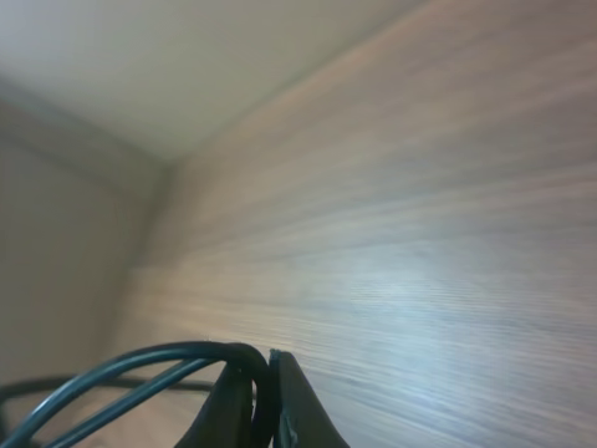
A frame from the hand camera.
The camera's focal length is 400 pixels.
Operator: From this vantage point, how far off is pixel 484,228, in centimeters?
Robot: Around 28.2 centimeters.
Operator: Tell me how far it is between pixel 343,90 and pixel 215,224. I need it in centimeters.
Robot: The distance is about 27.8 centimeters.
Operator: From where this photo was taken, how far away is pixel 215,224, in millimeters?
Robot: It's about 622 millimeters away.
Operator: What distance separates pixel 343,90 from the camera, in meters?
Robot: Estimated at 0.487 meters.
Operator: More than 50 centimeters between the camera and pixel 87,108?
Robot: Yes.
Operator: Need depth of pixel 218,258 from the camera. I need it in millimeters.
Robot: About 569 millimeters.
